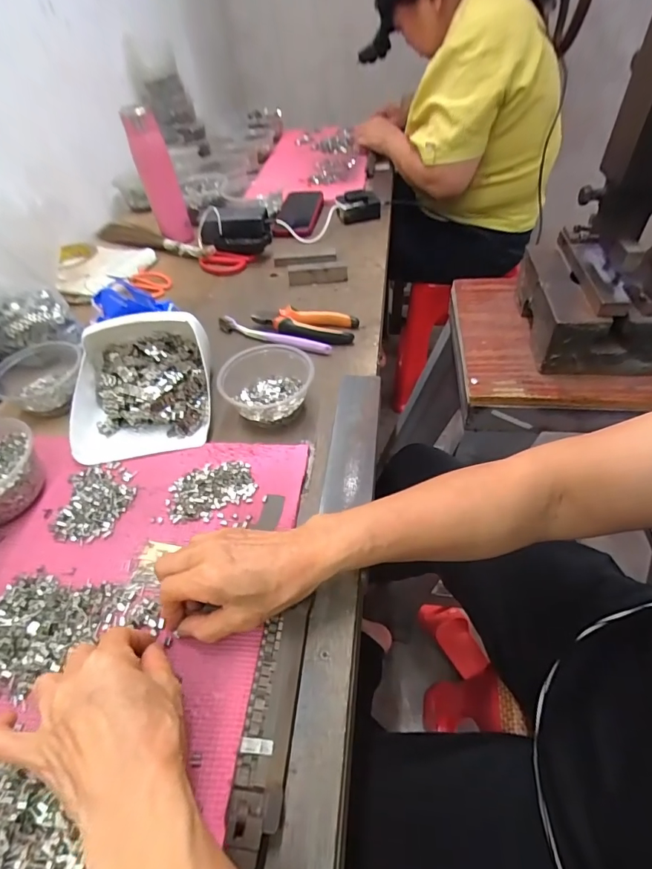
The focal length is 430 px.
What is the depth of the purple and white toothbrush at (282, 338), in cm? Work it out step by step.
Opposite edges: (219, 322), (330, 353)
Actual span across the line of sight: about 16.2 cm
Span in pixels = sqrt((330 - 219)^2 + (353 - 322)^2) = 115 px
Distance from the camera = focal length * actual span / span in pixels = 430 * 16.2 / 115 = 60.6 cm
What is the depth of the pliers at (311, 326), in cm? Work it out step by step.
Opposite edges: (251, 316), (354, 331)
Actual span across the line of sight: about 14.7 cm
Span in pixels = sqrt((354 - 251)^2 + (331 - 316)^2) = 104 px
Distance from the camera = focal length * actual span / span in pixels = 430 * 14.7 / 104 = 60.8 cm
